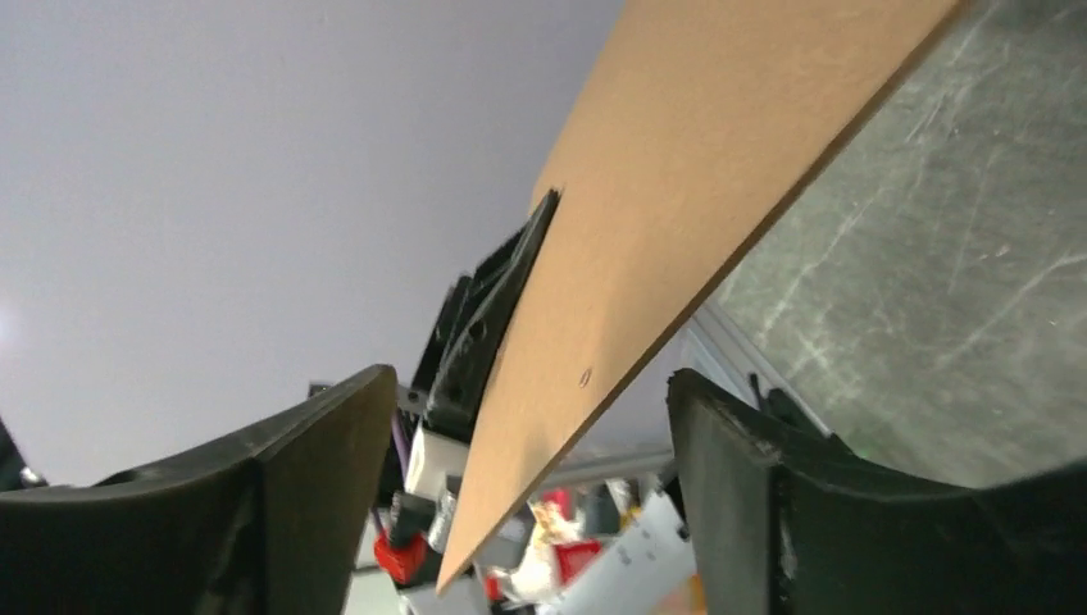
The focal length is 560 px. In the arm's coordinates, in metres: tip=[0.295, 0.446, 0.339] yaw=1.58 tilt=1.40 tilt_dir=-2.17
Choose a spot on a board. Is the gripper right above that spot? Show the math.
Board: at (733, 89)
Spot straight below the gripper: right of the picture
Gap right in the picture: about 0.012 m, after correcting for the viewing angle (in raw pixels, the point is left of the landing spot)
Gap up in the picture: about 0.072 m
Picture right, in the arm's axes = (cos(yaw), sin(yaw)) = (cos(1.58), sin(1.58)) = (-0.009, 1.000)
Picture up, in the arm's axes = (-sin(yaw), cos(yaw)) = (-1.000, -0.009)
Move = gap right * picture right + gap up * picture up = 0.012 * (-0.009, 1.000) + 0.072 * (-1.000, -0.009) = (-0.072, 0.011) m
Target = tip + move = (0.295, 0.446) + (-0.072, 0.011) = (0.223, 0.457) m
Distance to move = sqrt((-0.072)^2 + 0.011^2) = 0.073 m
Lined up (within 0.02 m)? 0.073 >= 0.02, so no
